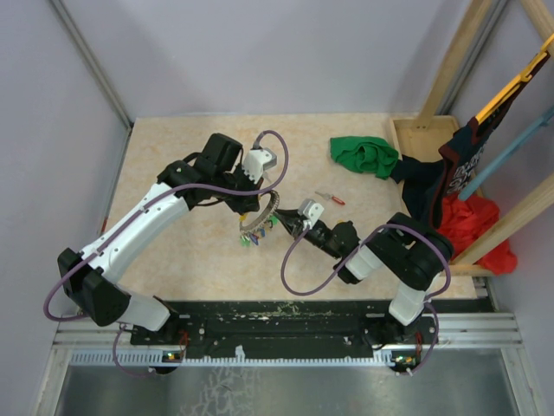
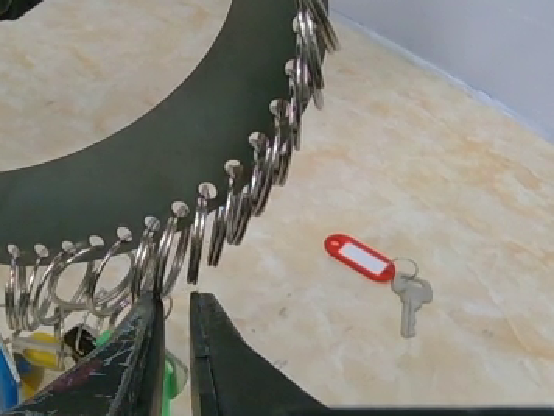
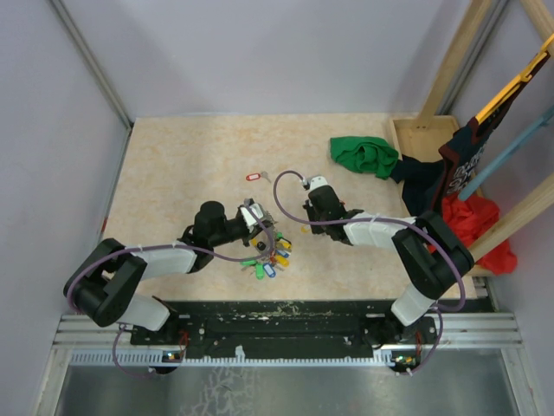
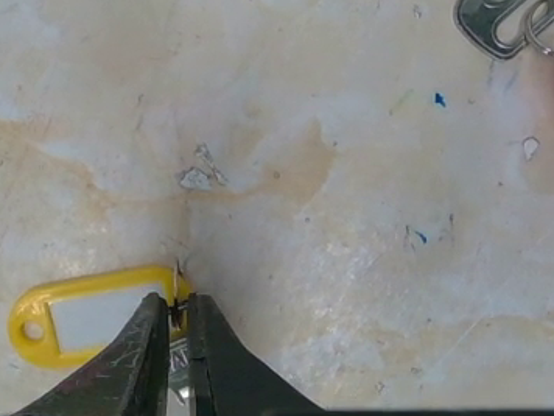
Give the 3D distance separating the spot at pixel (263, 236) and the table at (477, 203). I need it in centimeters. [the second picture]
18.2
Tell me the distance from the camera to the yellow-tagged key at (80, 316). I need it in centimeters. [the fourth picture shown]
15.2
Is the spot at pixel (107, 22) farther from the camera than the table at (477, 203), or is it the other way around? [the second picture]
spot at pixel (107, 22)
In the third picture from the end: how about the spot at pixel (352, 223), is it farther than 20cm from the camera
Yes
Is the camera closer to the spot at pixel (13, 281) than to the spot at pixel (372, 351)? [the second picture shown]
Yes
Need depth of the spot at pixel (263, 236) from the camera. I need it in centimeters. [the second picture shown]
39.9
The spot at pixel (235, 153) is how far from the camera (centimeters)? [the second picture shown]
12.3
